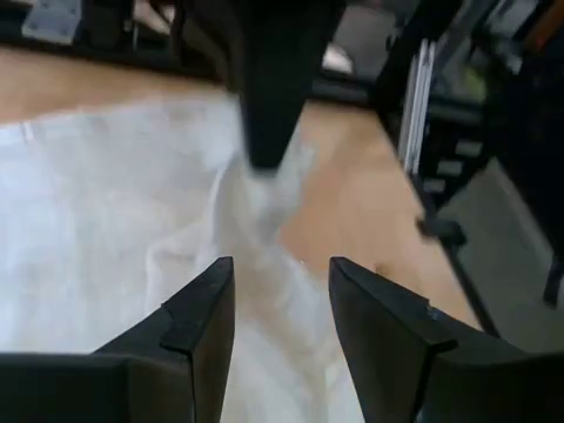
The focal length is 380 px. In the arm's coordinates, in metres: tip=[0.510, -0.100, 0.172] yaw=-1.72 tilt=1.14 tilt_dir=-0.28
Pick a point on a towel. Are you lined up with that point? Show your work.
Towel: pixel (45, 222)
Going straight down, the gripper lands: below the picture
Error right in the picture ~ -0.125 m
Error up in the picture ~ 0.132 m
Picture right, in the arm's axes = (cos(yaw), sin(yaw)) = (cos(-1.72), sin(-1.72)) = (-0.149, -0.989)
Picture up, in the arm's axes = (-sin(yaw), cos(yaw)) = (0.989, -0.149)
Move = error right * picture right + error up * picture up = -0.125 * (-0.149, -0.989) + 0.132 * (0.989, -0.149) = (0.149, 0.104) m
Target = tip + move = (0.510, -0.100) + (0.149, 0.104) = (0.659, 0.004) m
Length of the move = sqrt(0.149**2 + 0.104**2) = 0.182 m
Lined up (within 0.02 m)? 0.182 >= 0.02, so no
